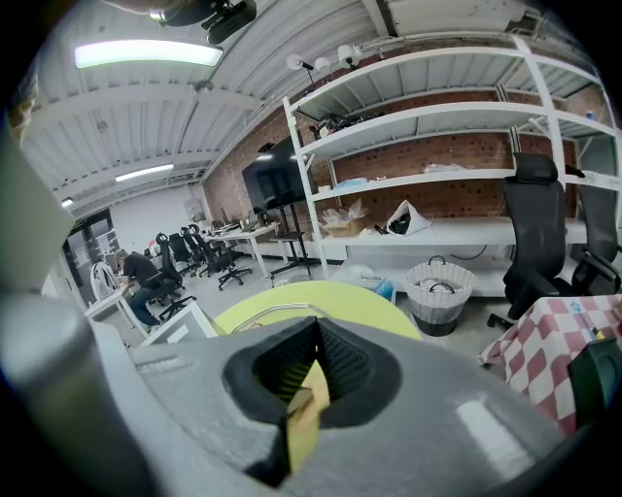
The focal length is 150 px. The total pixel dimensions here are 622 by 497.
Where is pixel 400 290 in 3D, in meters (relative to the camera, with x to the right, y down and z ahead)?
(0.725, 0.394, 1.088)

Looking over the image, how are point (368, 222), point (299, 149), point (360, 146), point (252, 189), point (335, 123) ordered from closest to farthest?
point (335, 123)
point (299, 149)
point (360, 146)
point (368, 222)
point (252, 189)

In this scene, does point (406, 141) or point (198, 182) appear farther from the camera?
point (198, 182)

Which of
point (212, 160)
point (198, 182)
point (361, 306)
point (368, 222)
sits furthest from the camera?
point (198, 182)

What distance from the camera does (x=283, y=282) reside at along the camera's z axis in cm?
168.1

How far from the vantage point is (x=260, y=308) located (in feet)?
1.47

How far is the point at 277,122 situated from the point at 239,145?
1129mm

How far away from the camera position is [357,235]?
4.189 ft

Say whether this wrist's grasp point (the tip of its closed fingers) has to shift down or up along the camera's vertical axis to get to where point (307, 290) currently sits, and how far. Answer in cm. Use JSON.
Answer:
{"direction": "down", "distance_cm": 10.8}

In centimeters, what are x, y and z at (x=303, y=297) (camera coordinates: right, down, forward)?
(-3.3, 17.5, 45.6)

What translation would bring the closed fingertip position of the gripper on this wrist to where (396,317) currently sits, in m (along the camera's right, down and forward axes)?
(0.193, 0.116, 0.179)

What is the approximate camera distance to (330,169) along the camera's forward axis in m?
1.67

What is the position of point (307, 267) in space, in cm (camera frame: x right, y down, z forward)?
(-9.2, 34.4, 209.1)

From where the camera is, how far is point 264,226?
96.11 inches

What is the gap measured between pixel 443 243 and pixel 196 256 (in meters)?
3.96

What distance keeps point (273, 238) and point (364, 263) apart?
126.5 centimetres

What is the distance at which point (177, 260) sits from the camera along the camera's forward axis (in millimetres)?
3216

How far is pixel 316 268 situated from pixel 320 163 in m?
1.51

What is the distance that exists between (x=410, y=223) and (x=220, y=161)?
13.180 ft

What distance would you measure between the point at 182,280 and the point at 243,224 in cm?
162.9

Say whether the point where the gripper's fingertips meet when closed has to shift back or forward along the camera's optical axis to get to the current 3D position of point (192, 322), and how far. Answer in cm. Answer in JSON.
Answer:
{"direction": "back", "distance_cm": 2.8}

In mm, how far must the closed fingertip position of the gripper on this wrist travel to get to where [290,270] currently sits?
2315

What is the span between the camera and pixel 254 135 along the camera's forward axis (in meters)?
2.17

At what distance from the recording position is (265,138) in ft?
6.78

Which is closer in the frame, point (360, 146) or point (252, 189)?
point (360, 146)

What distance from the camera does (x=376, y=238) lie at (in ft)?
3.68

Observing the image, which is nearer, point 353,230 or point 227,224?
point 353,230
